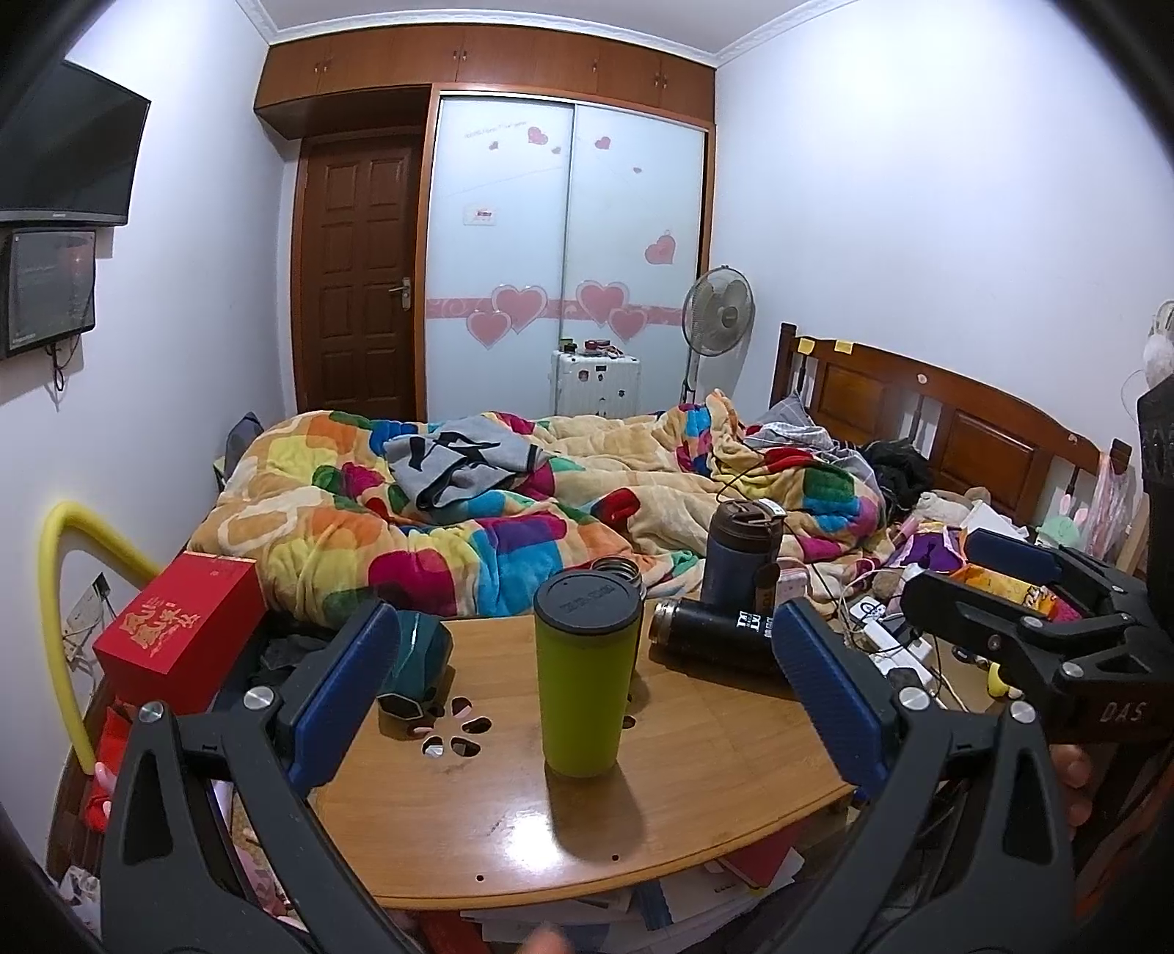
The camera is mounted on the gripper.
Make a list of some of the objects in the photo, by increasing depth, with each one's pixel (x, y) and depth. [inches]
green tumbler: [587, 621], 9.6 in
dark teal cup: [423, 657], 14.2 in
black thermos bottle: [741, 641], 16.3 in
dark blue travel mug: [745, 539], 17.3 in
white power strip: [888, 654], 24.7 in
colorful patchwork blanket: [315, 500], 28.2 in
electric fan: [718, 310], 74.3 in
white suitcase: [608, 387], 78.7 in

